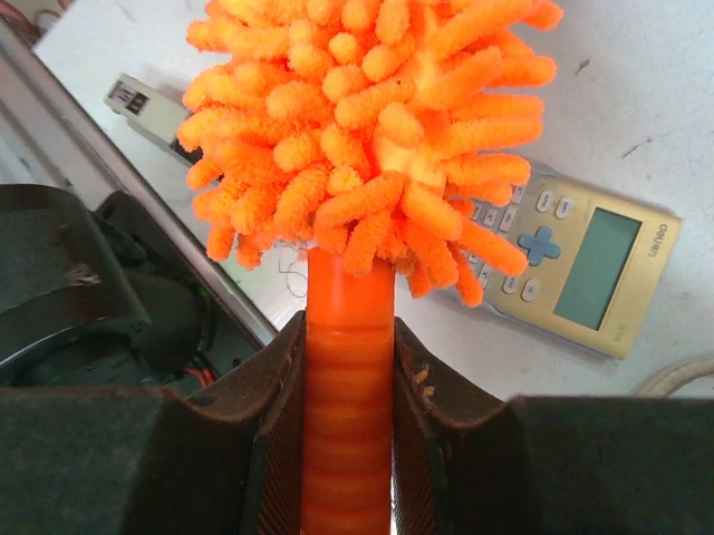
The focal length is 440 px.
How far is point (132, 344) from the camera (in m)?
0.18
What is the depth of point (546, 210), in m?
0.23
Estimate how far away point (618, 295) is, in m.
0.22
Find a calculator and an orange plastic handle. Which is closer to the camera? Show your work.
Calculator: at (596, 245), depth ≈ 22.4 cm
Orange plastic handle: at (350, 309), depth ≈ 10.8 cm
Compare the depths: 10.8 < 22.4
Answer: orange plastic handle
